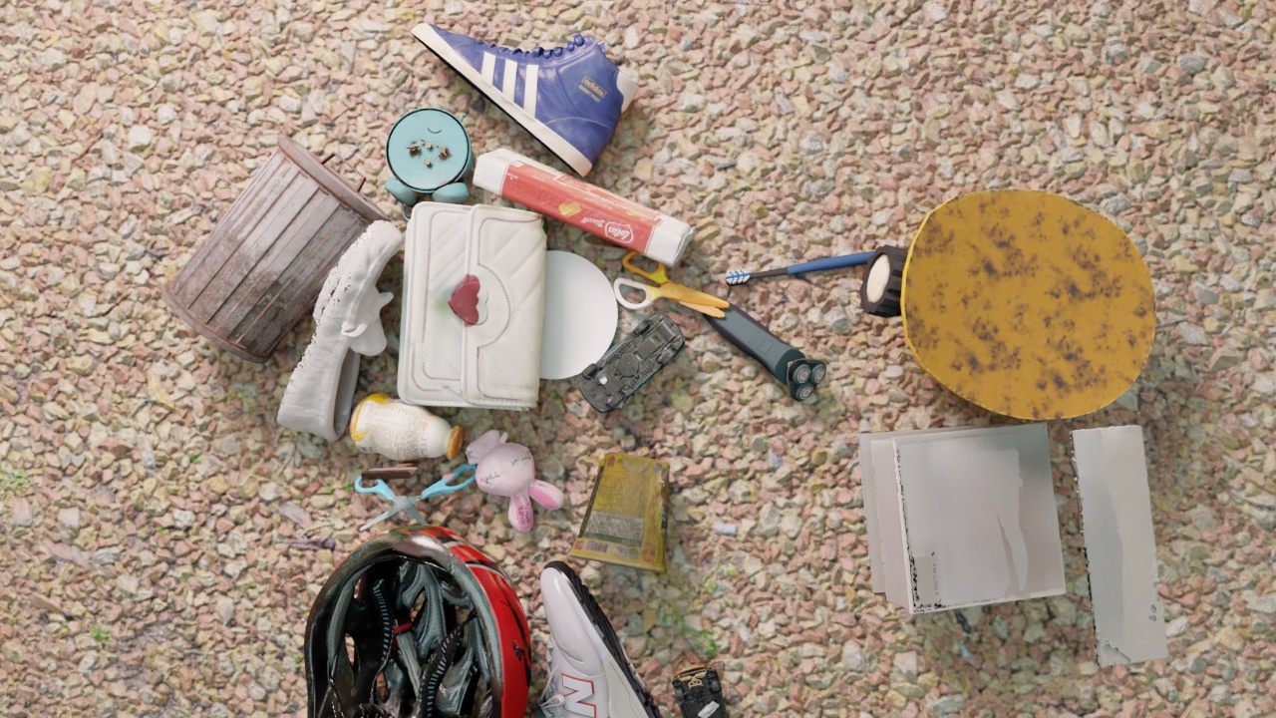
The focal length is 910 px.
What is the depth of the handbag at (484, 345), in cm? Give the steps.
Opposite edges: (471, 205), (471, 407)
True span across the line of sight ~ 20.0 cm
Span in pixels = 407 - 205 = 202 px
Distance = focal length * true span / span in pixels = 910 * 20.0 / 202 = 90.1 cm
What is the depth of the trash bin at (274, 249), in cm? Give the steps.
Opposite edges: (337, 173), (207, 339)
True span across the line of sight ~ 21.2 cm
Span in pixels = sqrt((337 - 207)**2 + (339 - 173)**2) = 211 px
Distance = focal length * true span / span in pixels = 910 * 21.2 / 211 = 91.4 cm
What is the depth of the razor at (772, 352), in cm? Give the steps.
Opposite edges: (723, 309), (816, 388)
True span across the line of sight ~ 12.4 cm
Span in pixels = sqrt((816 - 723)**2 + (388 - 309)**2) = 122 px
Distance = focal length * true span / span in pixels = 910 * 12.4 / 122 = 92.5 cm
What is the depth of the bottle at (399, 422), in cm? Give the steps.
Opposite edges: (351, 415), (459, 452)
True span across the line of sight ~ 11.7 cm
Span in pixels = sqrt((459 - 351)**2 + (452 - 415)**2) = 114 px
Distance = focal length * true span / span in pixels = 910 * 11.7 / 114 = 93.4 cm
